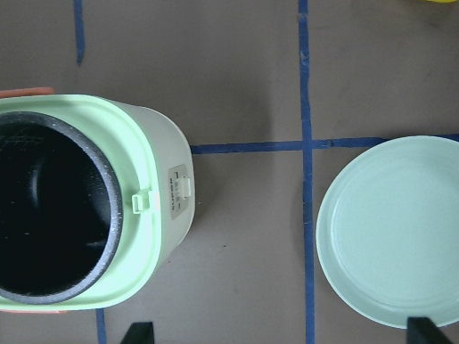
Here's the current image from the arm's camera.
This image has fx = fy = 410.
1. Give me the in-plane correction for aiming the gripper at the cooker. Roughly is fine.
20 cm to the left and 1 cm up
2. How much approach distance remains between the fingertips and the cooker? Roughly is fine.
25 cm
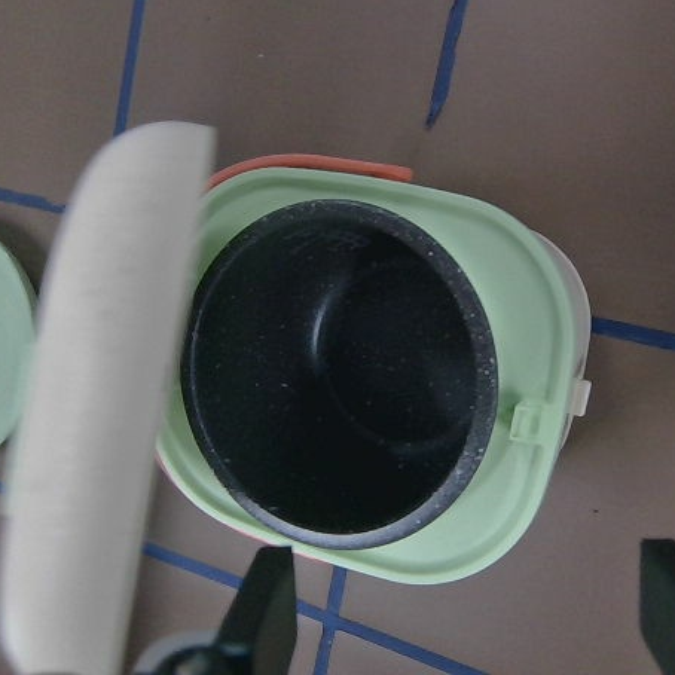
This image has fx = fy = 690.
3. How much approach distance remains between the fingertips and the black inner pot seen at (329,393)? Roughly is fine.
23 cm
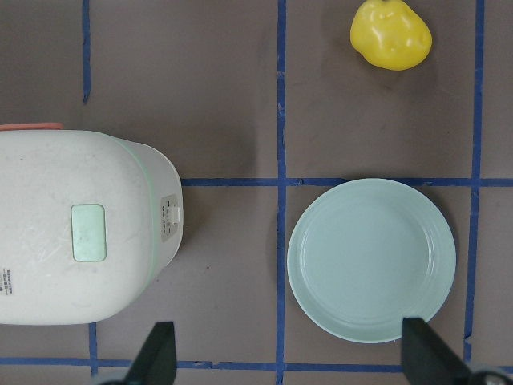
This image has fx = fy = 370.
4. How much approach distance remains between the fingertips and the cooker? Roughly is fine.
13 cm
